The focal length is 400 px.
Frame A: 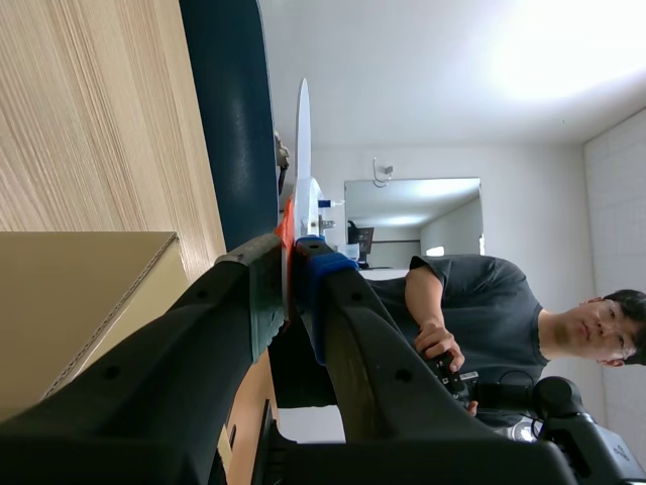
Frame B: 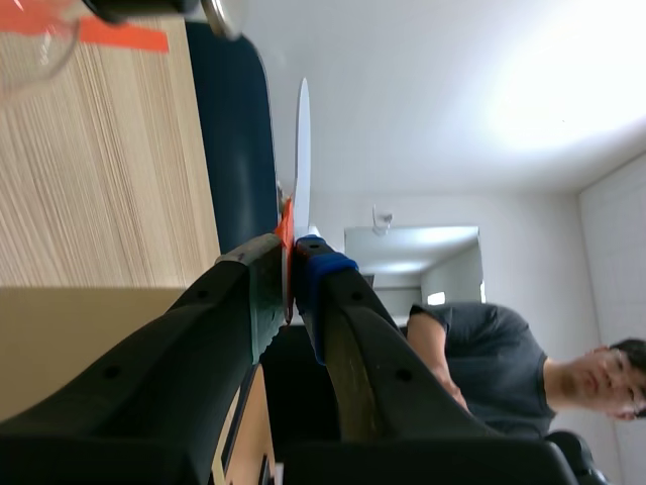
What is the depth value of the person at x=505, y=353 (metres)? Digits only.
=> 1.12
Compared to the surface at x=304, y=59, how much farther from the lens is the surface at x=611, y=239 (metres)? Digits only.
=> 0.95
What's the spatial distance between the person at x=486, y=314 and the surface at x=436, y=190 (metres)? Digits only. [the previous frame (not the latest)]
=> 1.68
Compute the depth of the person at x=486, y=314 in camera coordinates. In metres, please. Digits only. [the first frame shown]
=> 1.12
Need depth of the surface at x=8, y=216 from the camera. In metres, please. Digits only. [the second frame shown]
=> 0.21
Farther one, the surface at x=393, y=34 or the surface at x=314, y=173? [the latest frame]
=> surface at x=314, y=173
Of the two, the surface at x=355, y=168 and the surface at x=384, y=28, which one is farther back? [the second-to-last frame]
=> surface at x=355, y=168
